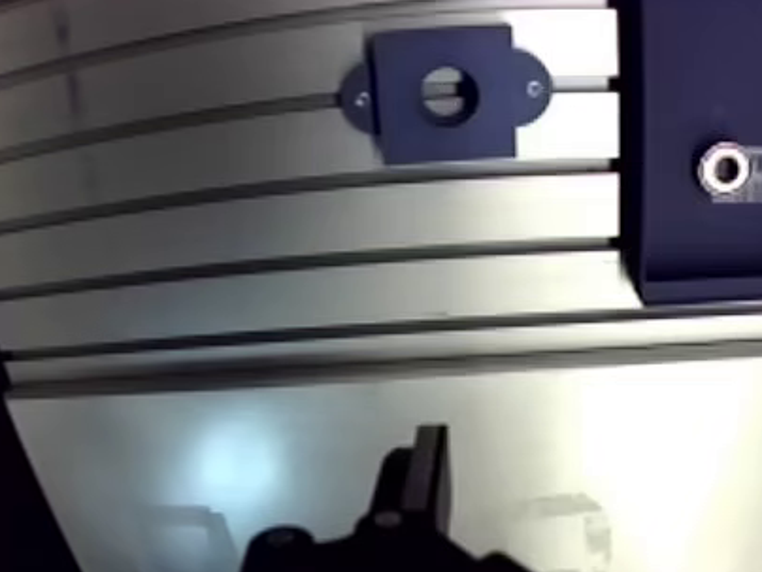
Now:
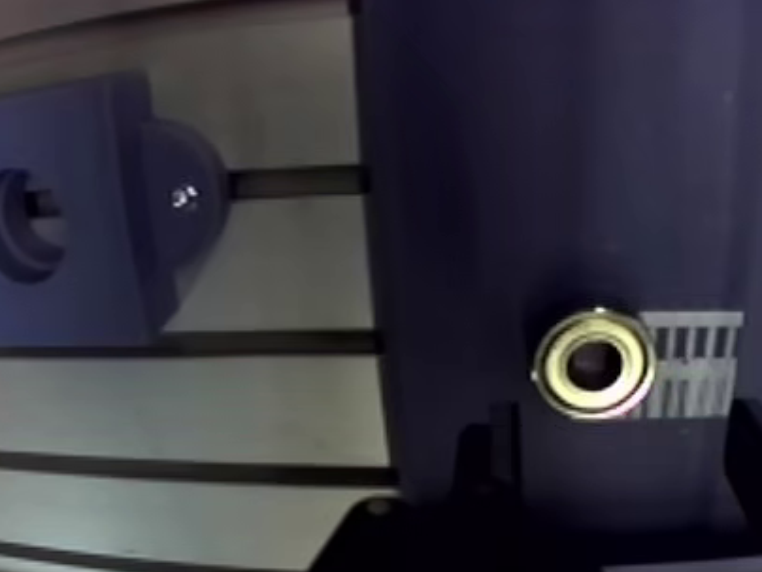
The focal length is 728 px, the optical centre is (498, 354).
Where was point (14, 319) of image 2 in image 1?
[429, 148]
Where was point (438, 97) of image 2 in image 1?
[655, 47]
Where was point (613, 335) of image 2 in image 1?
[735, 154]
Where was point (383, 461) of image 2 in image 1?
[616, 233]
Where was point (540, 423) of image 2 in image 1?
[696, 205]
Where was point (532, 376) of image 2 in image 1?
[695, 178]
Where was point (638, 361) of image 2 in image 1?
[746, 168]
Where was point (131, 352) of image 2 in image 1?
[476, 175]
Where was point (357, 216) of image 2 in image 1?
[615, 101]
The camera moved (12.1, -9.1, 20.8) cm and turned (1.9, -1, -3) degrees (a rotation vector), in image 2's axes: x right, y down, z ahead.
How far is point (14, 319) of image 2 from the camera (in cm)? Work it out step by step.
Same point in image 1: (429, 148)
Lens distortion: too large to triangulate
Depth by eye ≈ 18.3 cm
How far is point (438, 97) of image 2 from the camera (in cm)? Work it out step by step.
Same point in image 1: (655, 47)
Lens distortion: too large to triangulate
Depth by eye ≈ 17.7 cm
